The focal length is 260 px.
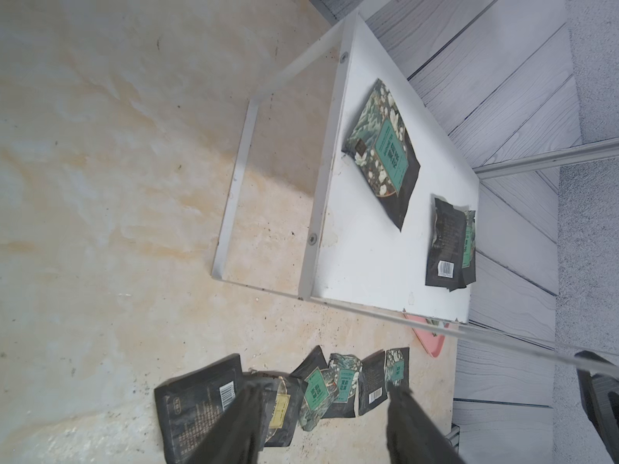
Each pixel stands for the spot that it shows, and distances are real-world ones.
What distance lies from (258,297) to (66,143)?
0.713 ft

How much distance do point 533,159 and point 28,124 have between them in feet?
3.166

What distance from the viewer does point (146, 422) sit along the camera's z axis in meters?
0.237

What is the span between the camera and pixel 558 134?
62.2cm

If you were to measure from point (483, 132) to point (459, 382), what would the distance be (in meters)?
0.652

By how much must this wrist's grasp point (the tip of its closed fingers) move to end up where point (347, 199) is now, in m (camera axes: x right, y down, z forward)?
(0.026, -0.076, 0.094)

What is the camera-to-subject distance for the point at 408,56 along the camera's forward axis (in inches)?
19.33

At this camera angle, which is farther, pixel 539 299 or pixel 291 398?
pixel 539 299

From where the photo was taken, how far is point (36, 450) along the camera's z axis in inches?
7.53

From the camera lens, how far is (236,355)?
0.965 ft

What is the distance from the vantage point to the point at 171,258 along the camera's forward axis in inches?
10.13

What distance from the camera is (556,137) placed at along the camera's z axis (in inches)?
24.95

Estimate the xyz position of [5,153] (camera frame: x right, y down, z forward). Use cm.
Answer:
(-21.5, -5.2, 19.3)

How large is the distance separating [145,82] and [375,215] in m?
0.239

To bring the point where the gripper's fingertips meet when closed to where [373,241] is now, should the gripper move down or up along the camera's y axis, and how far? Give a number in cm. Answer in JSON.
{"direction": "up", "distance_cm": 4.8}

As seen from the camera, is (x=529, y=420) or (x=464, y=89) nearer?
(x=464, y=89)

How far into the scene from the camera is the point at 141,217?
0.796ft

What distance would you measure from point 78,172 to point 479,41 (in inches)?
23.04

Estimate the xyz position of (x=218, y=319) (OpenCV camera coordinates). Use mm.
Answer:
(-100, 91, 285)

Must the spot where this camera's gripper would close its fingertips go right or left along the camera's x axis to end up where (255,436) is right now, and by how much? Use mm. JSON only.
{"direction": "left", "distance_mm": 20}

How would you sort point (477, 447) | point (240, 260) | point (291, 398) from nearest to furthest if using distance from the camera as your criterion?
1. point (240, 260)
2. point (291, 398)
3. point (477, 447)

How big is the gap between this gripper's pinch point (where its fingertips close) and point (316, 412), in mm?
330

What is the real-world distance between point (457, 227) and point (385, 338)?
0.279 metres

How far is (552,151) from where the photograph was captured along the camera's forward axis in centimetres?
68.0

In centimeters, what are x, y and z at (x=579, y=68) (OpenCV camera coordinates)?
(47.7, -27.2, 46.3)

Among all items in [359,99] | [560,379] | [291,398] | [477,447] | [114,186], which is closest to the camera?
[359,99]

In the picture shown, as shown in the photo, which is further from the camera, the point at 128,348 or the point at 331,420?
the point at 331,420
